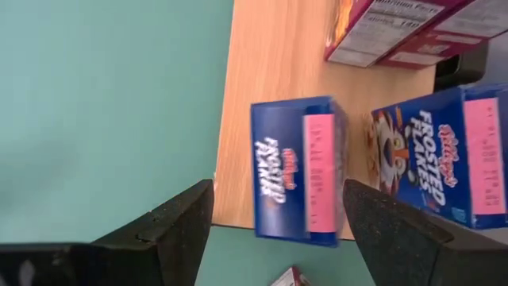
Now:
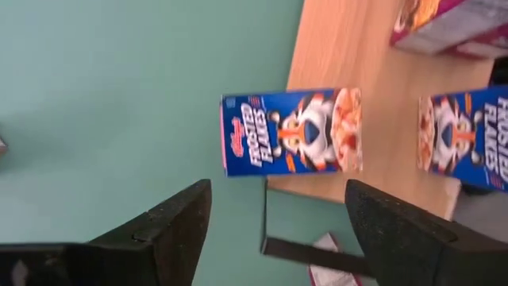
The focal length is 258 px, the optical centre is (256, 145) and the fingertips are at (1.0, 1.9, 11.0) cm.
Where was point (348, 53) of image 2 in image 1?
[282, 73]
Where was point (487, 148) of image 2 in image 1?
[419, 166]
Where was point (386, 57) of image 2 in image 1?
[322, 74]
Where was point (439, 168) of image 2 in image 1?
[386, 189]
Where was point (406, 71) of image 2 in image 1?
[345, 86]
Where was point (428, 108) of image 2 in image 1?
[370, 124]
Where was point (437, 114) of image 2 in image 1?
[378, 130]
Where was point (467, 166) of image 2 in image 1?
[406, 186]
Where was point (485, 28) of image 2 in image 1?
[402, 38]
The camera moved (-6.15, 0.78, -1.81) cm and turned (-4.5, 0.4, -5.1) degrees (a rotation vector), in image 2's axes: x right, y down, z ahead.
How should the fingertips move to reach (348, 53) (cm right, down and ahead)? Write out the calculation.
Match in image 1: (282, 73)
Lens distortion: small
Without the rotation = (282, 73) rotated by (4.5, -0.4, 5.1) degrees = (288, 53)
Parallax in x = 288 - 348 = -60 px
Pixels from centre = 288 - 256 = 32 px
Depth = (focal length * move right - pixels from centre * move ahead) / parallax = (258 * (-6.15) - 32 * (-1.81)) / (-60) = (-1586.7 - (-57.92)) / (-60) = -1528.78 / (-60) = 25.5 cm
Right of the camera ≈ 9.2 cm
Down from the camera ≈ -9.2 cm
Offset = (right, down, depth) - fingertips = (9.2, -9.2, 25.5) - (1.0, 1.9, 11.0) = (8.2, -11.1, 14.5) cm
Between the fingers? no
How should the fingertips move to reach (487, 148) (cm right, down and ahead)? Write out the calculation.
Match in image 1: (419, 166)
Lens distortion: small
Without the rotation = (419, 166) rotated by (4.5, -0.4, 5.1) degrees = (414, 160)
Parallax in x = 414 - 487 = -73 px
Pixels from centre = 414 - 256 = 158 px
Depth = (focal length * move right - pixels from centre * move ahead) / parallax = (258 * (-6.15) - 158 * (-1.81)) / (-73) = (-1586.7 - (-285.98)) / (-73) = -1300.72 / (-73) = 17.8 cm
Right of the camera ≈ 16.2 cm
Down from the camera ≈ 0.2 cm
Offset = (right, down, depth) - fingertips = (16.2, 0.2, 17.8) - (1.0, 1.9, 11.0) = (15.2, -1.7, 6.8) cm
Between the fingers? no
